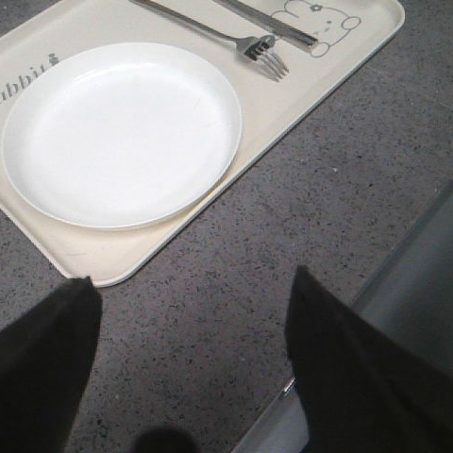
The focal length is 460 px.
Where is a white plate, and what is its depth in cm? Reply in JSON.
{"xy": [124, 134], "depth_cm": 37.2}
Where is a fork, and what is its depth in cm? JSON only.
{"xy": [256, 49], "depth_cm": 39.8}
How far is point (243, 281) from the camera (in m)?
0.303
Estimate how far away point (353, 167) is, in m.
0.344
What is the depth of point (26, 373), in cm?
8.0
